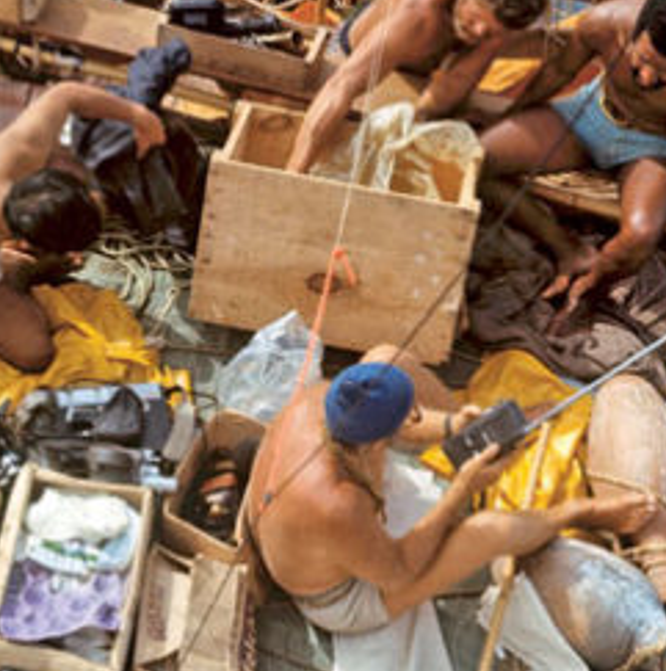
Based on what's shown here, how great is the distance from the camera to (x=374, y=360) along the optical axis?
5745 millimetres

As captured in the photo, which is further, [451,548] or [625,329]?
[625,329]

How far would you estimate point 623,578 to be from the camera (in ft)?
18.8

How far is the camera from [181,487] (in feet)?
19.6

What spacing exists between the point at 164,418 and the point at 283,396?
0.51 m

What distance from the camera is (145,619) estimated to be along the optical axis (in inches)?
214

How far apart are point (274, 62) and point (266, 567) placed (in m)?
2.60

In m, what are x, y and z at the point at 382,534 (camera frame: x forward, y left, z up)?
(5.27, -0.18, -0.71)

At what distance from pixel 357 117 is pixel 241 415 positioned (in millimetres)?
1703

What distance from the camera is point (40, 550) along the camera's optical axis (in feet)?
17.8

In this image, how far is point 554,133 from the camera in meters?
7.02

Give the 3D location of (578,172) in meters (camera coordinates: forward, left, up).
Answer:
(7.17, -1.19, 0.79)

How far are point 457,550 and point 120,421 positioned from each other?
152 centimetres

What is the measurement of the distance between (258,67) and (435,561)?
276 cm

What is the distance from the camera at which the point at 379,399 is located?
4946mm

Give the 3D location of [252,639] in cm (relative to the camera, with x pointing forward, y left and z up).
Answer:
(561, 31, -116)

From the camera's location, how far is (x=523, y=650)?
5.66 meters

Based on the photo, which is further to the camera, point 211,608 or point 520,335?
point 520,335

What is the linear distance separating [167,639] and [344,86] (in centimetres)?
260

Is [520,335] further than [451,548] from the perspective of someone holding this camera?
Yes

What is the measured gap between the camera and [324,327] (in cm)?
651
